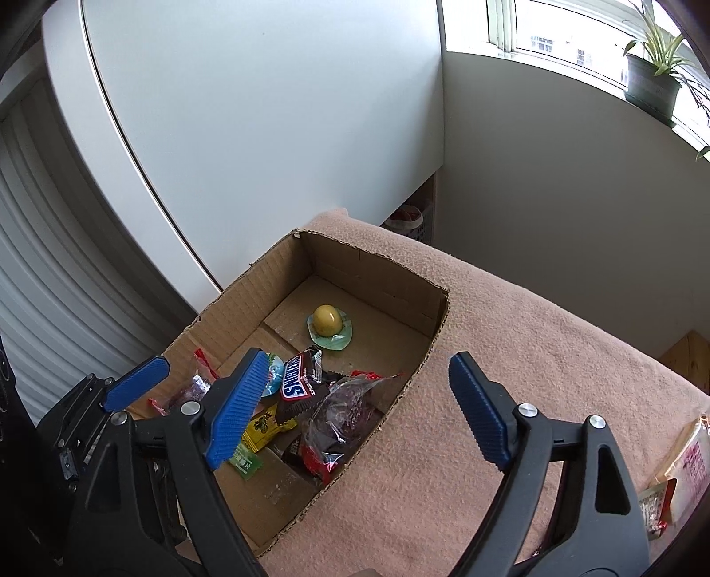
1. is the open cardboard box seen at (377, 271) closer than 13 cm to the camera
nope
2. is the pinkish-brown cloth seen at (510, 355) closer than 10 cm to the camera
nope
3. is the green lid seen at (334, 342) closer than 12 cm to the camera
nope
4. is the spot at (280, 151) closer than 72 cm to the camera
yep
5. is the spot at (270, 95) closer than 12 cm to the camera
nope
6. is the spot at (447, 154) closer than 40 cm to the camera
nope
